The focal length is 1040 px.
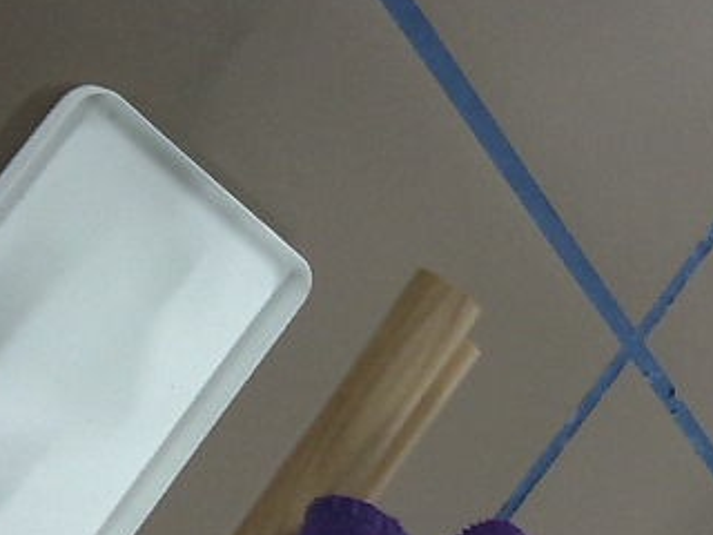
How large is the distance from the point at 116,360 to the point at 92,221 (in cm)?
4.7

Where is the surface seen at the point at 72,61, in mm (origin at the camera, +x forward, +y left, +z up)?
(283, 79, 57)

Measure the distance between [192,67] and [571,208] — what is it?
0.186 meters

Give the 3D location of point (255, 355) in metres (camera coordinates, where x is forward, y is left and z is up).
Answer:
(0.349, 0.034, -0.030)

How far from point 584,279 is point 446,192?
9.6 centimetres

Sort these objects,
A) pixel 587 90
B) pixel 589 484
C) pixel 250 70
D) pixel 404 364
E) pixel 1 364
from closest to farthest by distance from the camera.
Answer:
1. pixel 404 364
2. pixel 1 364
3. pixel 250 70
4. pixel 587 90
5. pixel 589 484

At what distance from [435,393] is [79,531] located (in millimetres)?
171

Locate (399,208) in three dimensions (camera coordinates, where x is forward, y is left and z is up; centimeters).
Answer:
(37.2, -1.5, 2.1)

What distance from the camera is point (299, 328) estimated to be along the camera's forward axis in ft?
1.189

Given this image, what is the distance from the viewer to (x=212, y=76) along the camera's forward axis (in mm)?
311

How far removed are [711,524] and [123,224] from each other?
0.408 m

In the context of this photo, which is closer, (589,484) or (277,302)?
(277,302)

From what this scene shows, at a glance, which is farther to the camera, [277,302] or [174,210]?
[277,302]

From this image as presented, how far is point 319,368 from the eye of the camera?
0.374 meters

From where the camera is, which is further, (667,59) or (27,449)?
(667,59)

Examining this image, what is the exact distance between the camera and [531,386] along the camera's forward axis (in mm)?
448

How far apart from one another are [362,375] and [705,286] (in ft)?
1.115

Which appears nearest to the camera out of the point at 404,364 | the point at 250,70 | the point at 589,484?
the point at 404,364

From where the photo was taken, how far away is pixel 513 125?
1.288 feet

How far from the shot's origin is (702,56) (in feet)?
1.463

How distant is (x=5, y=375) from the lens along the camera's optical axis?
298 mm

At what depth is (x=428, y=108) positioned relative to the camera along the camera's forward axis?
36.5 centimetres

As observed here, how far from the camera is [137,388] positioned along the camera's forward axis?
0.327 metres
